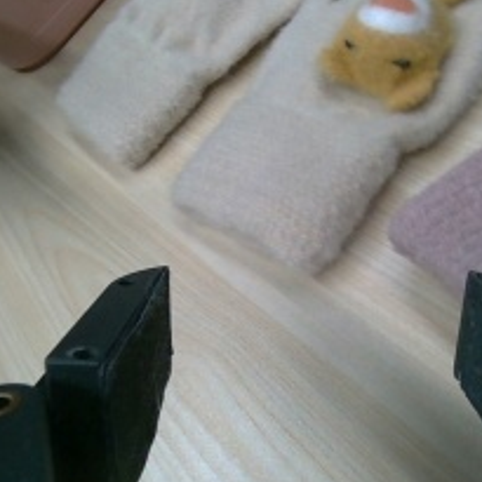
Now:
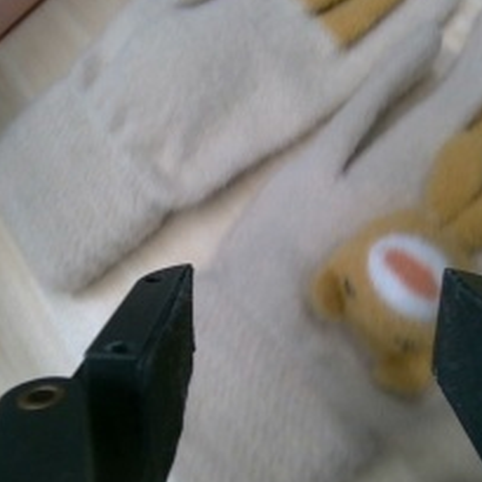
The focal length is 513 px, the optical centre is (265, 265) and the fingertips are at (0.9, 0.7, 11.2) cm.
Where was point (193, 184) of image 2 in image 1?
[222, 55]
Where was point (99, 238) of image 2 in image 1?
[154, 107]
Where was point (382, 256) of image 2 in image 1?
[371, 1]
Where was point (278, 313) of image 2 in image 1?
[300, 95]
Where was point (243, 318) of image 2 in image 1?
[272, 110]
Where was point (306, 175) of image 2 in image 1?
[307, 12]
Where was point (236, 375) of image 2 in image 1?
[274, 142]
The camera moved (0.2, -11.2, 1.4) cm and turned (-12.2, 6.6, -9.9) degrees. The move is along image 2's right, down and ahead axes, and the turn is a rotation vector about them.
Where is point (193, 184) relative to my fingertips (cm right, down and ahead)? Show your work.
Same point in image 1: (222, 55)
Lens distortion: small
Corrected for the turn = (222, 55) rotated by (12.2, -6.6, 9.9) degrees = (205, -101)
Parallax in y = -101 - 184 = -285 px
Pixels from centre = -101 - 265 = -366 px
Depth = (focal length × move down - pixels from centre × move ahead) / parallax = (513 × (-11.2) - (-366) × 1.4) / (-285) = (-5745.6 - (-512.4)) / (-285) = -5233.2 / (-285) = 18.4 cm
Right of the camera = (x - centre x) × depth / focal length = (193 - 265) × 18.4 / 513 = -2.6 cm
Down from the camera = (y - centre y) × depth / focal length = (184 - 265) × 18.4 / 513 = -2.9 cm
Offset = (right, down, depth) - fingertips = (-2.6, -2.9, 18.4) - (0.9, 0.7, 11.2) = (-3.5, -3.6, 7.2) cm
Is that point where the fingertips would close? no
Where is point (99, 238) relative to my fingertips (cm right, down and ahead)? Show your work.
Same point in image 1: (154, 107)
Lens distortion: small
Corrected for the turn = (154, 107) rotated by (12.2, -6.6, 9.9) degrees = (119, -56)
Parallax in y = -56 - 238 = -294 px
Pixels from centre = -56 - 265 = -321 px
Depth = (focal length × move down - pixels from centre × move ahead) / parallax = (513 × (-11.2) - (-321) × 1.4) / (-294) = (-5745.6 - (-449.4)) / (-294) = -5296.2 / (-294) = 18.0 cm
Right of the camera = (x - centre x) × depth / focal length = (99 - 265) × 18.0 / 513 = -5.8 cm
Down from the camera = (y - centre y) × depth / focal length = (238 - 265) × 18.0 / 513 = -0.9 cm
Offset = (right, down, depth) - fingertips = (-5.8, -0.9, 18.0) - (0.9, 0.7, 11.2) = (-6.7, -1.6, 6.8) cm
Is that point where the fingertips would close? no
